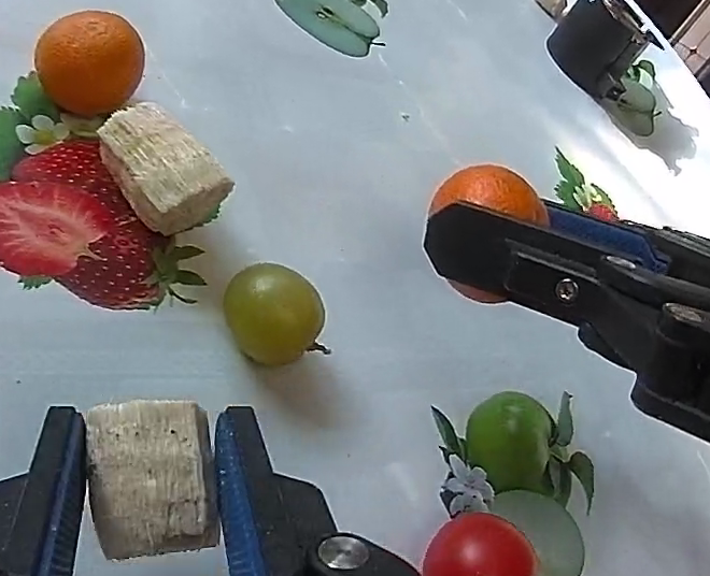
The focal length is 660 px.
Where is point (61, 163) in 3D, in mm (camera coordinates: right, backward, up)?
(-87, -182, 38)

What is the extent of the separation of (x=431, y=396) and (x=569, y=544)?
77 mm

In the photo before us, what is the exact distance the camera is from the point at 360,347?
0.676ft

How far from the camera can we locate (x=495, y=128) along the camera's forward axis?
32.6 centimetres

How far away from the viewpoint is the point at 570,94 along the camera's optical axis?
41.6cm

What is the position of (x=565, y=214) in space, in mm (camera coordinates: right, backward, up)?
(63, -189, 20)

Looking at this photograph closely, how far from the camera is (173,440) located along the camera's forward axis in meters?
0.112

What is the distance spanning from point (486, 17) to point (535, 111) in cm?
9.1

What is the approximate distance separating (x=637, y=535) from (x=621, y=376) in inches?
2.77

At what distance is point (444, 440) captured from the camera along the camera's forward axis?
0.674 feet

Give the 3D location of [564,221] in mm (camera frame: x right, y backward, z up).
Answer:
(62, -187, 18)

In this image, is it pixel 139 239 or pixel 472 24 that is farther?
pixel 472 24

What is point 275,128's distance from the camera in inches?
9.40

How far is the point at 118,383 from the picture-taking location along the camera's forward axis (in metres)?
0.157

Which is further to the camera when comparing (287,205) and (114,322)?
(287,205)

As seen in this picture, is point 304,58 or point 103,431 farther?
point 304,58

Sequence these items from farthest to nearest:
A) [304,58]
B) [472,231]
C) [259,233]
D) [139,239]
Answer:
1. [304,58]
2. [259,233]
3. [139,239]
4. [472,231]

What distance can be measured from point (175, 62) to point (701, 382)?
0.672 ft

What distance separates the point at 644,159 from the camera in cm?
42.7

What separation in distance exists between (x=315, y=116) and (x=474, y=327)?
3.98 inches

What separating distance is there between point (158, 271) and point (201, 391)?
3.7 cm

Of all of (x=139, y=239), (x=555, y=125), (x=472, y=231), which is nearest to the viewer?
(x=472, y=231)

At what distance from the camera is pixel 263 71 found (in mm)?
254
